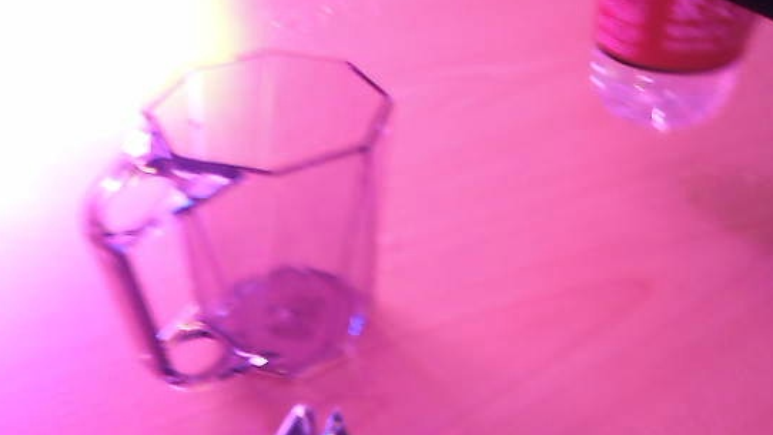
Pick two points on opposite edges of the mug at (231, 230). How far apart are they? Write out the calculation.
Real size ~ 12.0 cm
Opposite edges: (216, 378), (249, 55)
Size in the image = sqrt((249 - 216)**2 + (378 - 55)**2) = 325 px
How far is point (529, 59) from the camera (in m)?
0.49
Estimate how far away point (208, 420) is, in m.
0.24
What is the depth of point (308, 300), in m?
0.23
